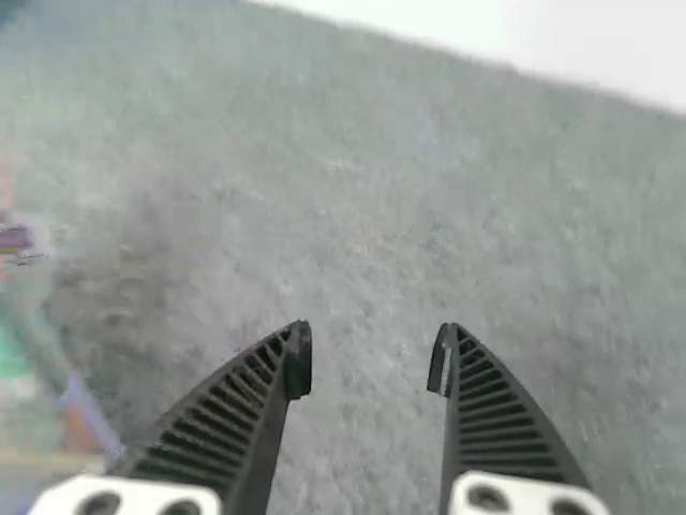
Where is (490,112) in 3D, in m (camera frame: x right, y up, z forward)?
(0.133, 0.122, 0.425)

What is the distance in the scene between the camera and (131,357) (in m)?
0.32

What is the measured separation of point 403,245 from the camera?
36.2cm

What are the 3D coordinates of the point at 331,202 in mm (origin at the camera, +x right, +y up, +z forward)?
(-5, 39, 383)

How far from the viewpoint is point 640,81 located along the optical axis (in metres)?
0.41

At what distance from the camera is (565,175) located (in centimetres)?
39.3

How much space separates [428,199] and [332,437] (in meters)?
0.19

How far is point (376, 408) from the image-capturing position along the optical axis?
30.4 cm

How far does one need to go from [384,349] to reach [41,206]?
286 mm

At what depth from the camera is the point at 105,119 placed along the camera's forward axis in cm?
42.3

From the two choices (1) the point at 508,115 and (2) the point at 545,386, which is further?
(1) the point at 508,115

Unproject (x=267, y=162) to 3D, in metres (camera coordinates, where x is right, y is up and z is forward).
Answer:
(-0.058, 0.074, 0.403)

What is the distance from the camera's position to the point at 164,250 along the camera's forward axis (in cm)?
36.5

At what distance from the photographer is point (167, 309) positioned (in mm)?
339

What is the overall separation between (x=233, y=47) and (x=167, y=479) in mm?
452

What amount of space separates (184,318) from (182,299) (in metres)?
0.01

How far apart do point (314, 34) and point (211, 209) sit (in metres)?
0.21

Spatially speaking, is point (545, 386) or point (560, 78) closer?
point (545, 386)

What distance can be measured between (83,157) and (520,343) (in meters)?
0.37

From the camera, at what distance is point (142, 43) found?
0.47 m

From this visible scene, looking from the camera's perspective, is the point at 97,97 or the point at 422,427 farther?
the point at 97,97
